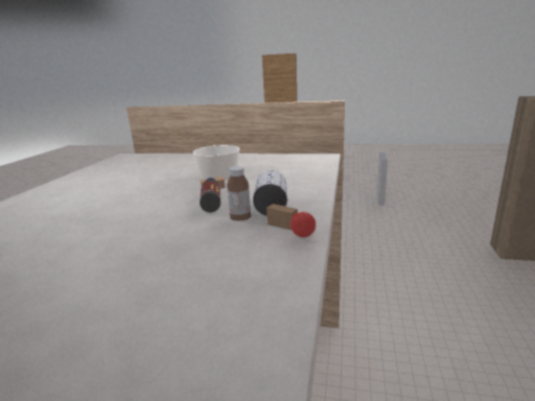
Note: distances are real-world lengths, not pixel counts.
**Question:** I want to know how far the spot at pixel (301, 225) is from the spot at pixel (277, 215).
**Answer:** About 79mm

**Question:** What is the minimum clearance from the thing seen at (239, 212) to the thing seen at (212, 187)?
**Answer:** About 32mm

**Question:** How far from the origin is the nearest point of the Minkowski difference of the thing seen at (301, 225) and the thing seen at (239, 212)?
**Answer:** About 118mm

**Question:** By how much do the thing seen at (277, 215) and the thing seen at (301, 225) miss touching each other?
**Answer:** About 8mm

